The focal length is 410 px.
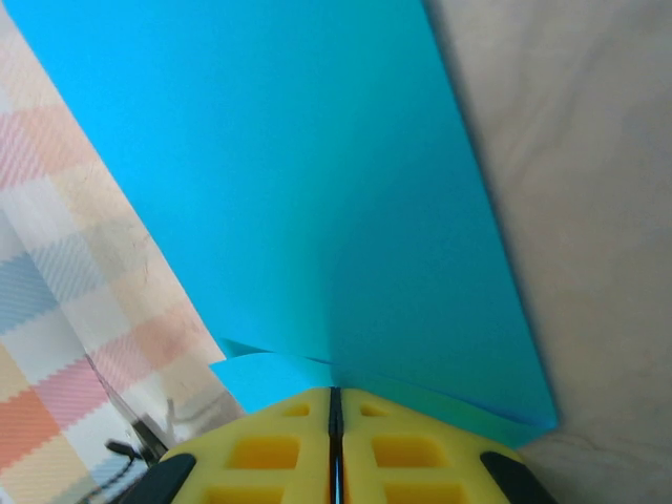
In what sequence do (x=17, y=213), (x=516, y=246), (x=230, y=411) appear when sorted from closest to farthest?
(x=516, y=246)
(x=230, y=411)
(x=17, y=213)

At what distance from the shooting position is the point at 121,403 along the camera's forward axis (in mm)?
525

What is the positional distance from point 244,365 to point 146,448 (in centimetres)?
39.4

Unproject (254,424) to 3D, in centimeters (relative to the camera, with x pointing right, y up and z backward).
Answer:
(-1.3, -3.0, -7.2)

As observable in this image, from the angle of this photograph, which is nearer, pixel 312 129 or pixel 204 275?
pixel 312 129

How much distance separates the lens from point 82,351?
2.003 ft

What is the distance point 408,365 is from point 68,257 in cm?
29.9

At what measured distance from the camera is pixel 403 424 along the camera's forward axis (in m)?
0.072

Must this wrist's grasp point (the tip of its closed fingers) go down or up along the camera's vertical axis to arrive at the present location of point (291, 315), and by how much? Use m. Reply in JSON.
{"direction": "up", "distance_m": 0.021}

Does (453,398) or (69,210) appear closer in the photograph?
(453,398)

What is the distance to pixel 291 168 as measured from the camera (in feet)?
0.225

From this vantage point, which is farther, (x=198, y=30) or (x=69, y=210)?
(x=69, y=210)

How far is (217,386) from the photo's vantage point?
166 millimetres

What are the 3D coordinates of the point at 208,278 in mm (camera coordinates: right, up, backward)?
(-34, -7, -113)

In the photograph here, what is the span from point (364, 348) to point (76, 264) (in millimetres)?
273

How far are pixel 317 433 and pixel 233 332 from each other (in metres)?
0.057

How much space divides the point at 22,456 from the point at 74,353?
0.489 ft

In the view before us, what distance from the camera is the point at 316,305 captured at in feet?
0.271

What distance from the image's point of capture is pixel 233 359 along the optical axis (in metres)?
0.129

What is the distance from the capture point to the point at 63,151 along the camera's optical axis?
17.0 centimetres

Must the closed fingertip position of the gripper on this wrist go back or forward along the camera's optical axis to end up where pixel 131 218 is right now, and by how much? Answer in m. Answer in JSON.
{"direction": "forward", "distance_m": 0.053}

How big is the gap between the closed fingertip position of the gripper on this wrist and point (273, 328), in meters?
0.024

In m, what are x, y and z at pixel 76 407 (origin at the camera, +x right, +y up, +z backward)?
(-0.382, -0.232, -0.613)

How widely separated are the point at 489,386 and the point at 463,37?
0.047 metres

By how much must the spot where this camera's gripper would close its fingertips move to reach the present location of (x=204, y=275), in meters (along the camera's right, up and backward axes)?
(-0.037, 0.029, -0.021)

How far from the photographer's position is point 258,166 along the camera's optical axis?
7.4cm

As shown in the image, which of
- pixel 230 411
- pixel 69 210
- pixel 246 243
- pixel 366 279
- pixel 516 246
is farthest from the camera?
pixel 69 210
